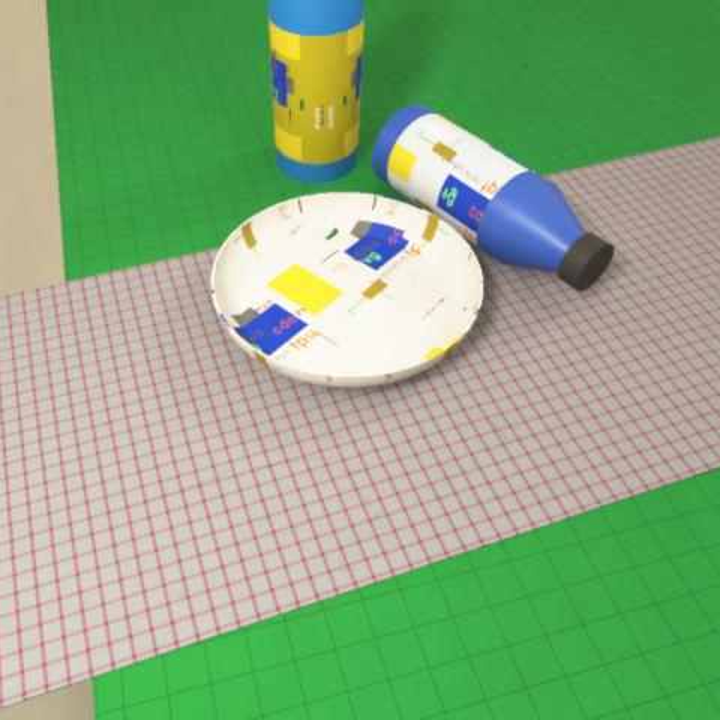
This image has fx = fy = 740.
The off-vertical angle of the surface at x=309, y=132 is 0°.
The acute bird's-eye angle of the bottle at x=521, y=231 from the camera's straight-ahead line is 43°.
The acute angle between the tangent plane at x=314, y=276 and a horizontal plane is 0°.
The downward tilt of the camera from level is 49°.
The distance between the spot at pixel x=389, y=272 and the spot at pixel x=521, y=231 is 8 centimeters.
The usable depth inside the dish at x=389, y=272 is 2 centimeters.
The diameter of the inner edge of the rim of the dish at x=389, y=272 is 15 centimeters.
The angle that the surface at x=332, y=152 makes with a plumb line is 0°.
